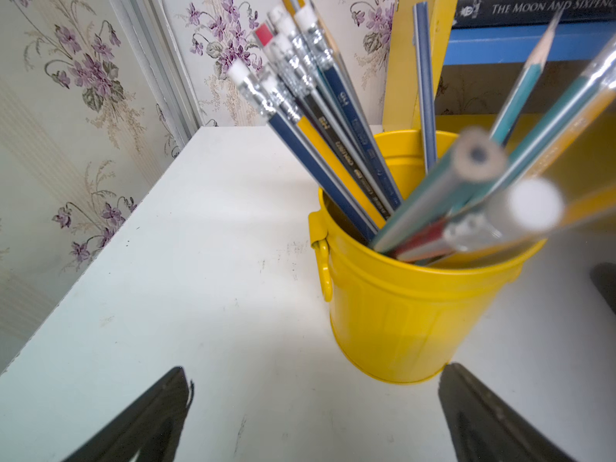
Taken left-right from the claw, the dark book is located 9.6 cm right.
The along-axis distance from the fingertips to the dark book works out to 13.3 cm.
